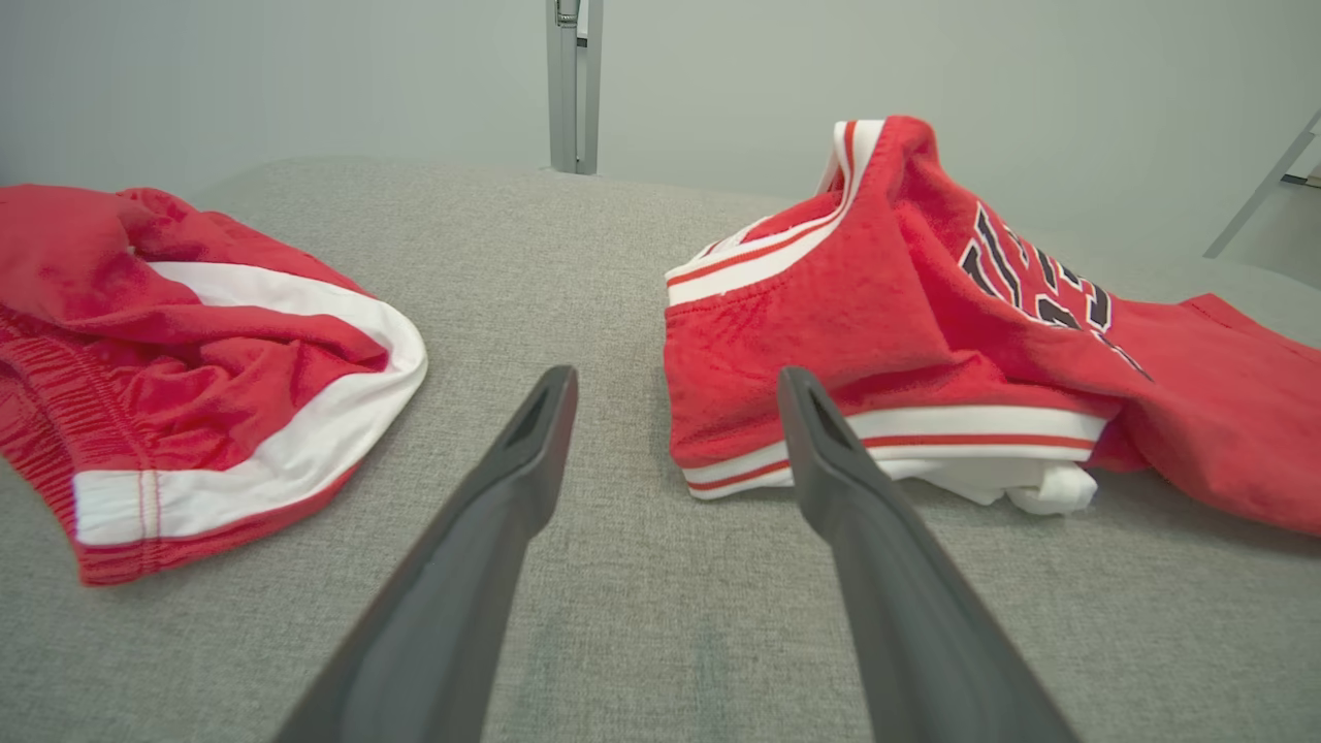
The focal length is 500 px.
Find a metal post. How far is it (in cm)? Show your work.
Pixel: (566, 83)
Opposite edges: (548, 85), (599, 87)
Apparent size = √((599 - 548)² + (87 - 85)²) = 51 px
Actual size ≈ 6.2 cm
Distance = focal length · actual size / apparent size = 500 · 6.2 / 51 = 60.8 cm
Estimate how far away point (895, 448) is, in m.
0.163
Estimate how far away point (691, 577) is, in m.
0.158
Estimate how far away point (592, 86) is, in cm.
61.4
